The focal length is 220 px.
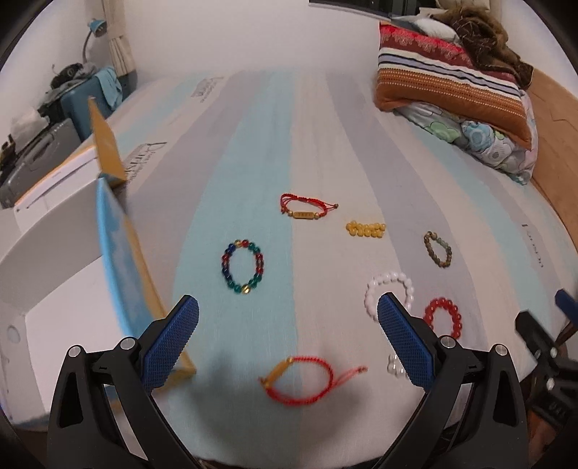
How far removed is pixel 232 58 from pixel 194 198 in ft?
3.225

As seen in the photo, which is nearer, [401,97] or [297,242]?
[297,242]

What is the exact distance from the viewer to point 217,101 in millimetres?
662

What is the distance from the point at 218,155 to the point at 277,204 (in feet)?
0.661

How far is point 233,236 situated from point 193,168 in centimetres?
20.5

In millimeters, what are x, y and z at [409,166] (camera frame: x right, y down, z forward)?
(289, -167, 452)

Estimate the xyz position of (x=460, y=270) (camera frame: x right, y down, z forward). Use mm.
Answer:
(276, 53, 273)

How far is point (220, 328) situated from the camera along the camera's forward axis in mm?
218

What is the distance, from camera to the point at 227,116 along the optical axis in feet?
1.884

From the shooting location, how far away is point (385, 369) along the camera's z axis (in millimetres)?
193

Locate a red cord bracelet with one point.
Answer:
(300, 379)

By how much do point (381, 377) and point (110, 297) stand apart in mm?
349

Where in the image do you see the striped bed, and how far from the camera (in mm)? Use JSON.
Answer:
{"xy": [253, 144], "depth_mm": 464}

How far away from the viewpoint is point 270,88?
0.735 m

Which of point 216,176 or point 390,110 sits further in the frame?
point 390,110

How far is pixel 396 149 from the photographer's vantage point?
0.505m

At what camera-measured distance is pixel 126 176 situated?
1.269 ft

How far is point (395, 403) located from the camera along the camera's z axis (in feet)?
0.550

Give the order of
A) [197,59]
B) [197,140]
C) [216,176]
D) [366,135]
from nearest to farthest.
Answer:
[216,176] → [197,140] → [366,135] → [197,59]
